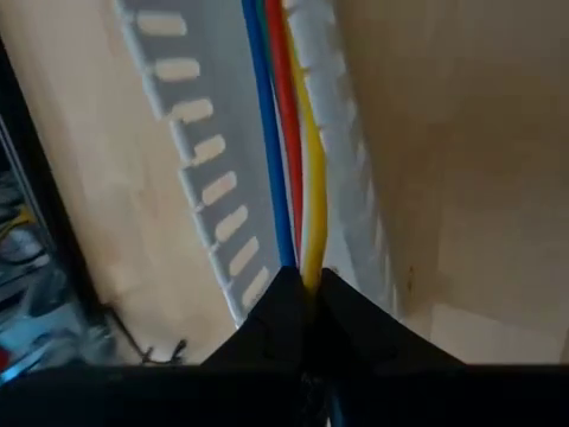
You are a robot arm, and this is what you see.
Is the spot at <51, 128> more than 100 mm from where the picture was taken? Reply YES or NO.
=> YES
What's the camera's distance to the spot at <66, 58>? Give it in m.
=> 0.227 m
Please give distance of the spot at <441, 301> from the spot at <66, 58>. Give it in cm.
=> 24.2 cm
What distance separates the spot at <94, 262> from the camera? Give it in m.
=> 0.331 m
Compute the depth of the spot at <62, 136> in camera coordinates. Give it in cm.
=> 27.2 cm
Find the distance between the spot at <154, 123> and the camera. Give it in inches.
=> 8.0 in
